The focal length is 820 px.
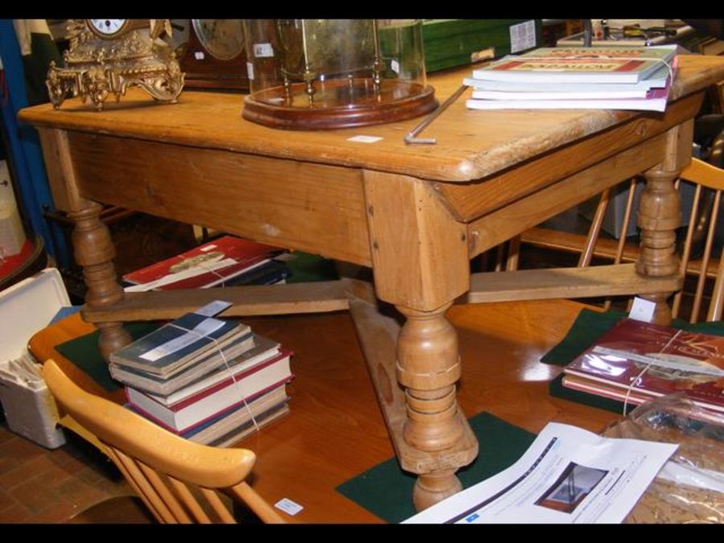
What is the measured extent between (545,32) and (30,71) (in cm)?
167

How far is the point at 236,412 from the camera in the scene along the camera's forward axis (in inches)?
47.9

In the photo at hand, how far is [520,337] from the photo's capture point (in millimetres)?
1458

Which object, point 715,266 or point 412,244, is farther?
point 715,266

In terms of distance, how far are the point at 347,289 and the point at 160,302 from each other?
0.34 meters

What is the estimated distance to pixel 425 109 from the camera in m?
1.04

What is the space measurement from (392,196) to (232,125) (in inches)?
12.9

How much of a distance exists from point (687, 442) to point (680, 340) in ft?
0.96

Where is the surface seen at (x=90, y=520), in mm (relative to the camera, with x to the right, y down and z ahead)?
(-416, 381, 1261)

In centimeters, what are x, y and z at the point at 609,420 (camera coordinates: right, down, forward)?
(35, 21, 117)

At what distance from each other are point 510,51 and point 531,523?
3.04 feet

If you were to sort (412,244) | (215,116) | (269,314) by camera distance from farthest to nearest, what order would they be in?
1. (269,314)
2. (215,116)
3. (412,244)

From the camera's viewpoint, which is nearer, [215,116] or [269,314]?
[215,116]

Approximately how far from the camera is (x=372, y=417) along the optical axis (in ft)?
4.09

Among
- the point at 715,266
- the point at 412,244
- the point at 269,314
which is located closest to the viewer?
the point at 412,244

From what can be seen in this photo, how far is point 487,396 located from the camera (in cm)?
128

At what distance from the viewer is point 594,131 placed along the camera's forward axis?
3.03ft

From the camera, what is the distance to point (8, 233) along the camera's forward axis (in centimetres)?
252

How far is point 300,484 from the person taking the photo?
1.09 metres

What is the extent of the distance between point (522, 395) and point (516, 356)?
0.43 feet

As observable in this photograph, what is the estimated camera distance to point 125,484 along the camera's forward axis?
2.06 metres

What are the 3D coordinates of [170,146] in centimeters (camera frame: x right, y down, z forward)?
(-26, -17, 114)

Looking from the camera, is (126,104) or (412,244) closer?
(412,244)
